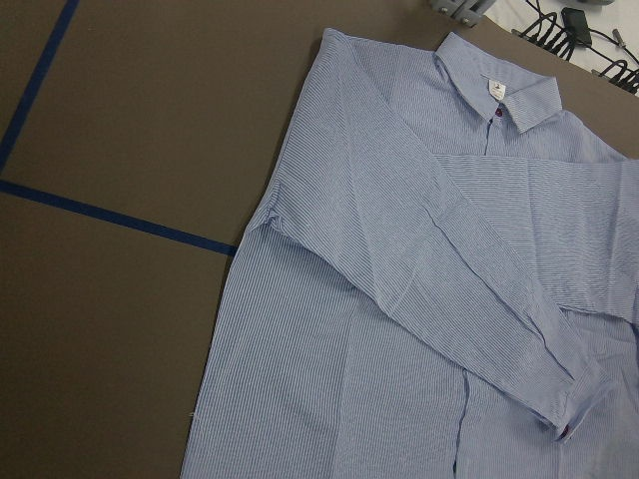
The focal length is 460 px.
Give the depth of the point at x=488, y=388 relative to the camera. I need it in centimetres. Approximately 49.0 centimetres
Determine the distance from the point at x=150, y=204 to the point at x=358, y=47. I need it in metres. Approximately 0.300 metres
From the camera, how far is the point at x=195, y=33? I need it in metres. Approximately 0.473 metres
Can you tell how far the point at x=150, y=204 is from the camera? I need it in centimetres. Approximately 42.1 centimetres
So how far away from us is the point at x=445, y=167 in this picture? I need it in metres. Approximately 0.540 metres
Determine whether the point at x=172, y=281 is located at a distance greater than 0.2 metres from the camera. Yep
